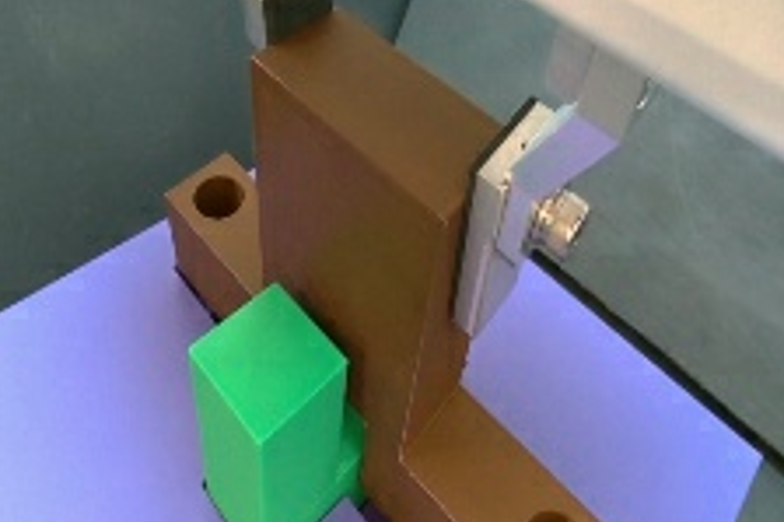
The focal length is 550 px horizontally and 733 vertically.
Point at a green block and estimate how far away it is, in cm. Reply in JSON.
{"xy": [271, 415], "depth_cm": 13.4}
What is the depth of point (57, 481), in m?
0.176
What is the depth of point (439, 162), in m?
0.115
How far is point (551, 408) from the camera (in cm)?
21.3
